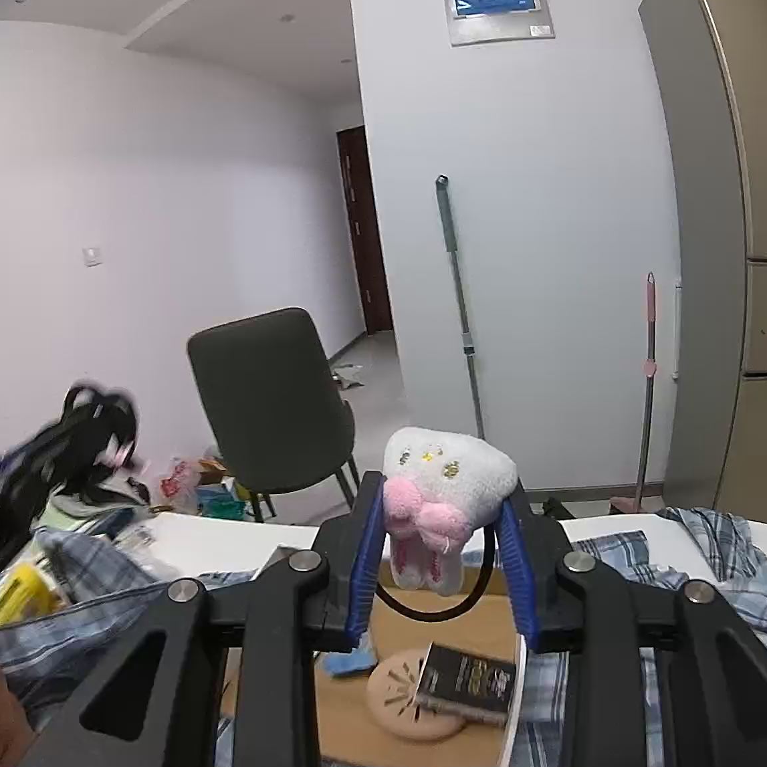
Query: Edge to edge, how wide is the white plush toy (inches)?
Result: 1.2 in
